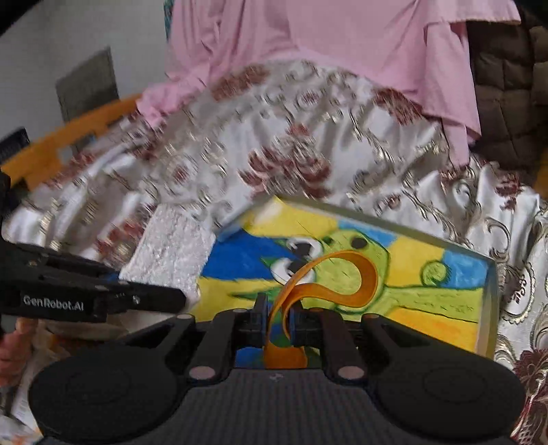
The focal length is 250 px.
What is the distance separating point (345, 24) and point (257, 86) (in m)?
0.443

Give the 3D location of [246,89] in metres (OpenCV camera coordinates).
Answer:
(-0.067, -0.326, 0.491)

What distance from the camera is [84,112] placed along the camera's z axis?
1.305 m

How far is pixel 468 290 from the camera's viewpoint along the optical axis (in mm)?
235

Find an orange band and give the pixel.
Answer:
(342, 284)

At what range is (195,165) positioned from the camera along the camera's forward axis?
0.453 meters

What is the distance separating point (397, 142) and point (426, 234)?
0.190 m

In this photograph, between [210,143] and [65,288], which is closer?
[65,288]

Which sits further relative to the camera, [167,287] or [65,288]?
[167,287]

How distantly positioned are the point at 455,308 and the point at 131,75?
1.607 metres

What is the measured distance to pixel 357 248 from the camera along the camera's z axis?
1.059ft

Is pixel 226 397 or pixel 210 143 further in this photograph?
pixel 210 143

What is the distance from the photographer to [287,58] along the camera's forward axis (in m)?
0.524

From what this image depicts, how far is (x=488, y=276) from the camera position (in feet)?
0.749

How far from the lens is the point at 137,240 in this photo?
342 mm

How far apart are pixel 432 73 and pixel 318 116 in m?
0.288

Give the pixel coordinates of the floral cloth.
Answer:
(274, 137)

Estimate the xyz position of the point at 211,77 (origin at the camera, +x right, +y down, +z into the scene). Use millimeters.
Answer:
(-231, -564, 743)

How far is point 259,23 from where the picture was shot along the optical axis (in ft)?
2.219
